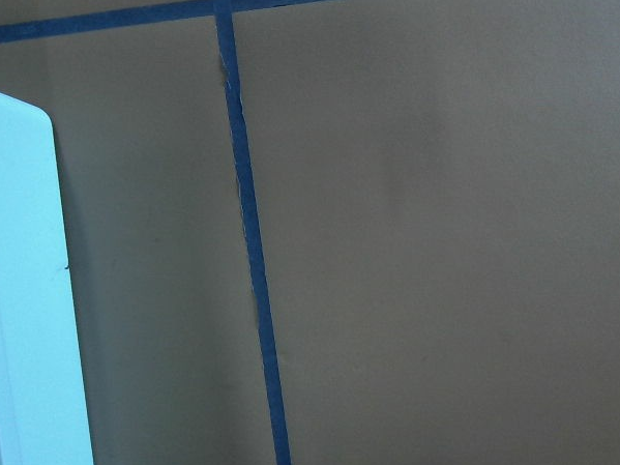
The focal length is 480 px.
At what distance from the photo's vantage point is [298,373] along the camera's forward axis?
1.063 ft

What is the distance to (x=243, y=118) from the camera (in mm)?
300

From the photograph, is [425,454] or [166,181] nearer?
[166,181]

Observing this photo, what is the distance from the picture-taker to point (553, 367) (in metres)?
0.326

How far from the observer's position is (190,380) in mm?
323

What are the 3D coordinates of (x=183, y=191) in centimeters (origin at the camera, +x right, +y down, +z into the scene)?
(-8.1, -2.7, 30.5)

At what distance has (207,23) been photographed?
0.955 feet

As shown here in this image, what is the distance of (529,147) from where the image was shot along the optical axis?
0.305 m

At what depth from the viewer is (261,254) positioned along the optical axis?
31.2cm

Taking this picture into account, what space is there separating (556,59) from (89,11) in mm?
289

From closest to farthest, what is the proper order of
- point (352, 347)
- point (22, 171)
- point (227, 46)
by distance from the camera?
point (22, 171), point (227, 46), point (352, 347)

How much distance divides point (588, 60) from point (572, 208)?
0.304 feet

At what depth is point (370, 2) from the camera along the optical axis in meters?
0.291

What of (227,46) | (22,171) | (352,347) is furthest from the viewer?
(352,347)

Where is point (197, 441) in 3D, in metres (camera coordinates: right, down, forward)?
(-0.078, 0.144, 0.330)

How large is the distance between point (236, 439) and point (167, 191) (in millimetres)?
176

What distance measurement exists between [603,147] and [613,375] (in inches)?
6.08

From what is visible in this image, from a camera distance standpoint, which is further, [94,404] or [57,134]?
[94,404]

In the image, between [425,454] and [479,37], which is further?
[425,454]

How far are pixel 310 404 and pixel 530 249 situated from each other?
18.0 centimetres

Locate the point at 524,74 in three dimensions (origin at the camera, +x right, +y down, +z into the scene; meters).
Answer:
(0.134, -0.099, 0.299)

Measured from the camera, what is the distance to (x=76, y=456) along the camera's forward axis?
29.6cm

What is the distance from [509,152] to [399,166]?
7.1 centimetres
